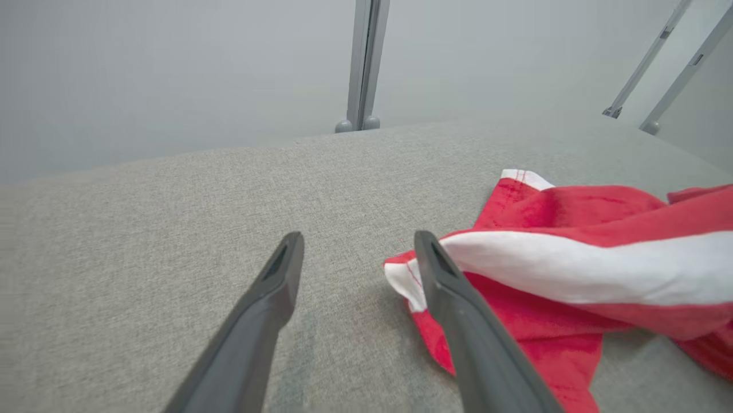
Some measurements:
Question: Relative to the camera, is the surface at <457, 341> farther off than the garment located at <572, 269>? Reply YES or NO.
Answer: NO

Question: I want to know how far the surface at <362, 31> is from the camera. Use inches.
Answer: around 20.2in

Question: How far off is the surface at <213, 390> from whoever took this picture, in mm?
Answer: around 52mm

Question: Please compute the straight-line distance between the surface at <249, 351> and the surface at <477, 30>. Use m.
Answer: around 0.754m

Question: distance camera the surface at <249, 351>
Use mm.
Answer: around 62mm

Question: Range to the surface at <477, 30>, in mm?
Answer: around 607mm

